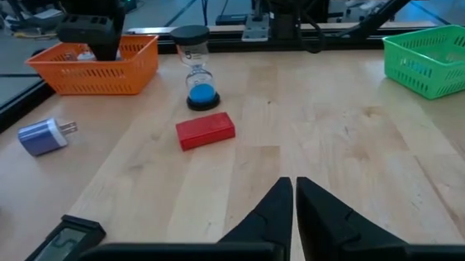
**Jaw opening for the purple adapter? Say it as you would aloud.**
thirty-three millimetres

